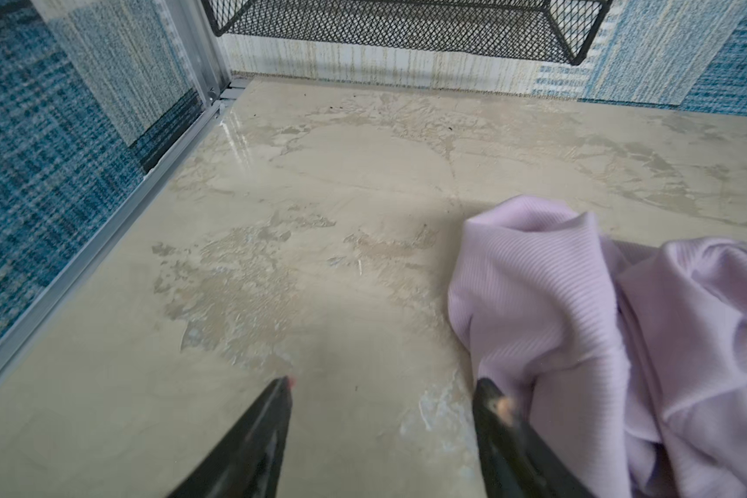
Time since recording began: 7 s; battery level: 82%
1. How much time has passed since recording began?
7 seconds
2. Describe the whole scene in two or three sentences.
A crumpled light purple ribbed cloth lies on a shiny beige, marbled tabletop, with two dark gripper fingers reaching in from the bottom. A black wire mesh basket is at the top, and blue and cream patterned panels stand behind and to the left.
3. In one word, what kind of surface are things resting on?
Tabletop
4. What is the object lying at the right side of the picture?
It is a crumpled piece of light purple ribbed cloth.
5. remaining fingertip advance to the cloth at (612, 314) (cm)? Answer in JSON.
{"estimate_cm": 2.1}
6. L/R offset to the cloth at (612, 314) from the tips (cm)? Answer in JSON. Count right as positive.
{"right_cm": 8.7}
